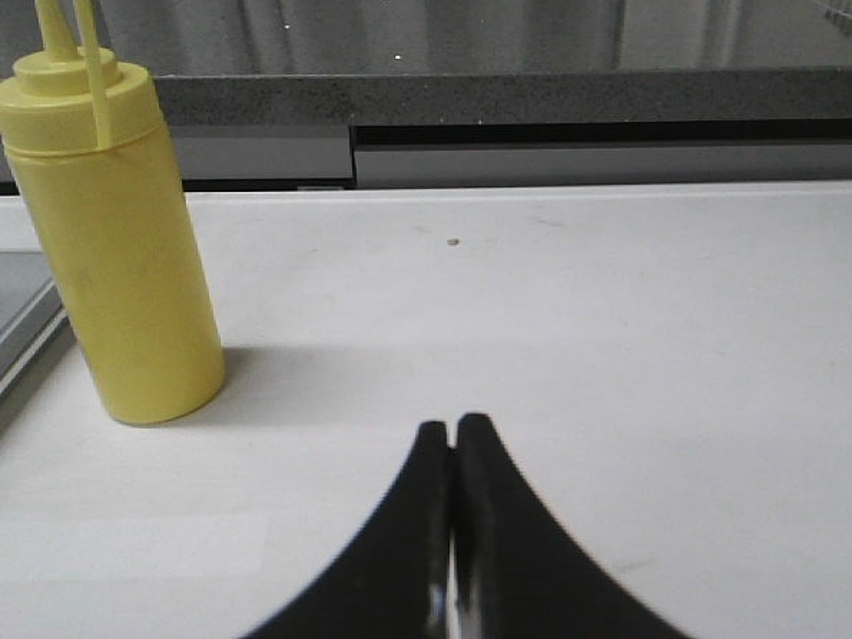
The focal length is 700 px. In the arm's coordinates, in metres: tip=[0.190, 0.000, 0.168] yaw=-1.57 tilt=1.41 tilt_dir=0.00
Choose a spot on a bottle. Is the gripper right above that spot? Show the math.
Bottle: at (88, 143)
Spot straight below the gripper: below the image
Gap right in the image ≈ -0.143 m
Gap up in the image ≈ 0.174 m
Image right, in the arm's axes = (cos(yaw), sin(yaw)) = (cos(-1.57), sin(-1.57)) = (0.001, -1.000)
Image up, in the arm's axes = (-sin(yaw), cos(yaw)) = (1.000, 0.001)
Move = gap right × image right + gap up × image up = -0.143 × (0.001, -1.000) + 0.174 × (1.000, 0.001) = (0.174, 0.143) m
Target = tip + move = (0.190, 0.000) + (0.174, 0.143) = (0.364, 0.143) m
Length of the move = √(0.174² + 0.143²) = 0.225 m
Lined up (within 0.02 m)? 0.225 ≥ 0.02, so no
